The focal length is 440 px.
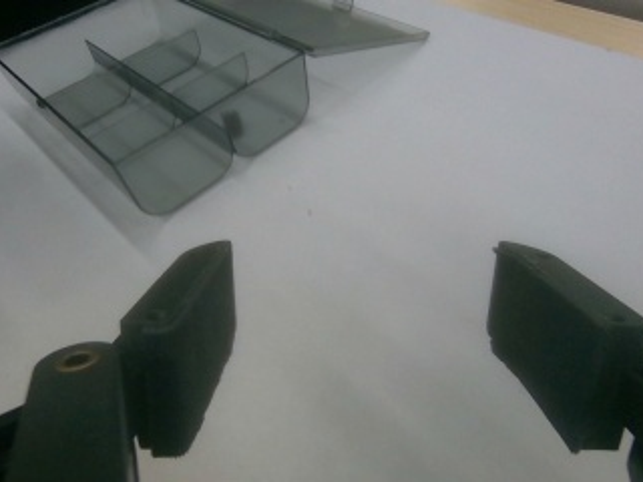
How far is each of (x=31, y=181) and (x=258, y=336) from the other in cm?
19.0

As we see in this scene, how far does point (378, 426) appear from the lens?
0.539ft

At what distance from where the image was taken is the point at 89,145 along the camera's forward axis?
214mm

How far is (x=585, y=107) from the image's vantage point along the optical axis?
10.45 inches

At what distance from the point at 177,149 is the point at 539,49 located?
0.860 feet

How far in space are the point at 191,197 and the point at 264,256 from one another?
6.4 cm

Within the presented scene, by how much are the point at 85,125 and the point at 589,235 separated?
0.32 metres

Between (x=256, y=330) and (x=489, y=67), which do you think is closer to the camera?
(x=256, y=330)

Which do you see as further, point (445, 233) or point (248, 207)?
point (248, 207)

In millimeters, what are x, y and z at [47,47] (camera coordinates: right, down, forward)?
(-200, -142, 318)

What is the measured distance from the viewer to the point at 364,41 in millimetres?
335

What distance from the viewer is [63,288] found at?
0.22 m

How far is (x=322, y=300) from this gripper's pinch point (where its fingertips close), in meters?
0.09

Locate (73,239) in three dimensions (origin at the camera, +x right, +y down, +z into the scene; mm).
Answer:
(-135, 0, 239)

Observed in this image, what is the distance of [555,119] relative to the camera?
26.1 cm

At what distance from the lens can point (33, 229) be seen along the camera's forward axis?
0.25 metres

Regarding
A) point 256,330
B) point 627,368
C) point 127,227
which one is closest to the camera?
point 627,368

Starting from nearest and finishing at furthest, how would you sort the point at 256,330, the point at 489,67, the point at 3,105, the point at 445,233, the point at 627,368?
the point at 627,368 < the point at 256,330 < the point at 445,233 < the point at 489,67 < the point at 3,105

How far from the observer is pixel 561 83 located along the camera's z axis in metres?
0.28

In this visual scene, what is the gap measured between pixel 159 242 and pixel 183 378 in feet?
0.58

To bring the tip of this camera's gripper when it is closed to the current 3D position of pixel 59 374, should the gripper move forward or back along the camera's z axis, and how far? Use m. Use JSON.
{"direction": "back", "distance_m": 0.051}

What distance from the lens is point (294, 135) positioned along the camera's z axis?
0.28 m

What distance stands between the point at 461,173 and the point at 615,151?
0.09 m

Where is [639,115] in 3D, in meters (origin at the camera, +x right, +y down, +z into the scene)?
(0.190, -0.075, 0.256)

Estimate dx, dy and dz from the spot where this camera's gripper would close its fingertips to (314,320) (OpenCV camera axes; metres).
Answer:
(-0.013, 0.029, 0.082)

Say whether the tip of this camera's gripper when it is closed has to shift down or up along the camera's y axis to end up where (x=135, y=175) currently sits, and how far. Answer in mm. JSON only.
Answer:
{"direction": "up", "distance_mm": 38}
